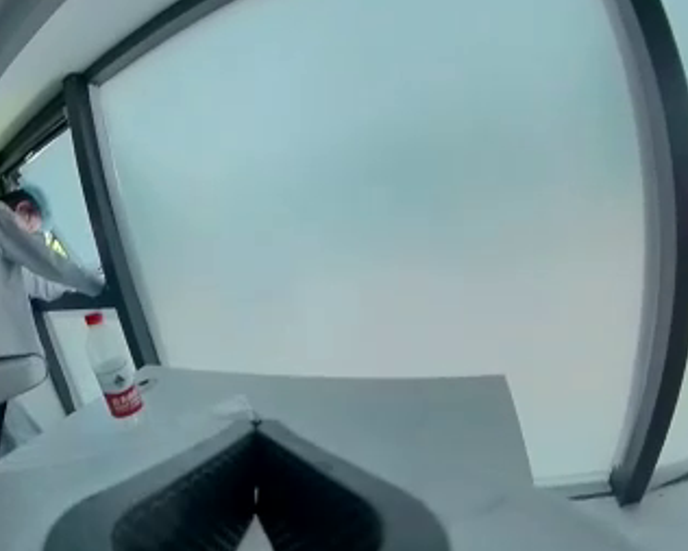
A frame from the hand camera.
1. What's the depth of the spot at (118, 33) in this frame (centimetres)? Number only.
72.0
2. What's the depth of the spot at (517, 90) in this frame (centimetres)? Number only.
70.0
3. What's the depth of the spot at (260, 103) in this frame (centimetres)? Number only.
82.8
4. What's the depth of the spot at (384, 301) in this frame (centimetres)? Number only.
91.3
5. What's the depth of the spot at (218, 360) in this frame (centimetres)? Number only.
111.4
